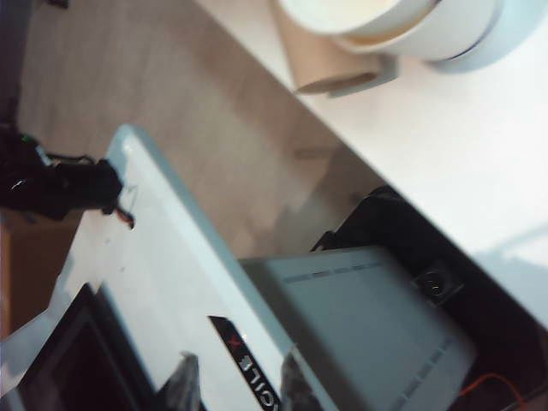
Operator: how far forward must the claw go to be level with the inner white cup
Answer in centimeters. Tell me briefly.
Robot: Roughly 10.6 cm ahead of the tips.
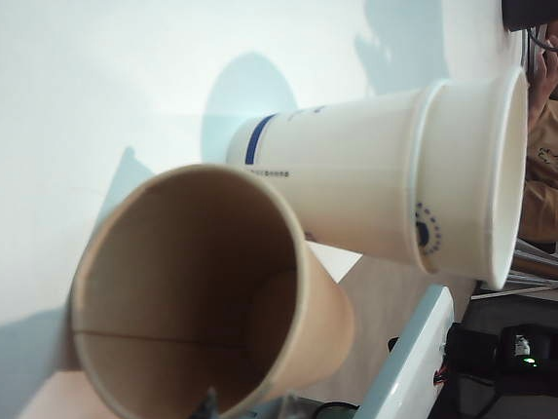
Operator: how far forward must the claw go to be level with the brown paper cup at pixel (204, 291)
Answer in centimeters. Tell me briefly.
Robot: Roughly 8.0 cm ahead of the tips.
